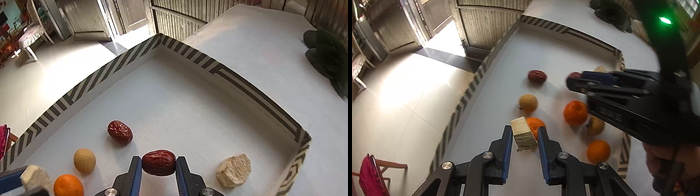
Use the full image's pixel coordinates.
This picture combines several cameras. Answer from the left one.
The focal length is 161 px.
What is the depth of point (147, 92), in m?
0.19
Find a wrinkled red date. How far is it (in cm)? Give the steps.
Position in the image: (158, 163)
Opposite edges: (159, 149), (159, 176)
Size in pixels = 176 − 149 = 27 px
Physical size ≈ 2.1 cm
Depth = focal length × physical size ÷ size in pixels = 161 × 2.1 ÷ 27 = 12.5 cm
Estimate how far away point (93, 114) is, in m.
0.19
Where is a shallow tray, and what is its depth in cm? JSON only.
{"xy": [253, 89], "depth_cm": 13.7}
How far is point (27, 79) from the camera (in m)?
1.71
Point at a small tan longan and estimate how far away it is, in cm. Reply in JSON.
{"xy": [84, 160], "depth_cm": 13.9}
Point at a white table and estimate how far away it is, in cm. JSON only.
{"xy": [258, 45], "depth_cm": 21.7}
